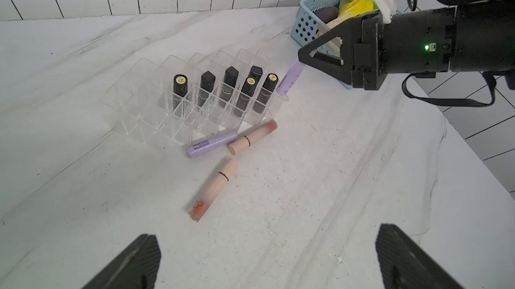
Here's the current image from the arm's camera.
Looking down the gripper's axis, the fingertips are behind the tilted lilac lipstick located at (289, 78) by 207 millimetres.
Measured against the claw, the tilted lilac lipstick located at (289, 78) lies right.
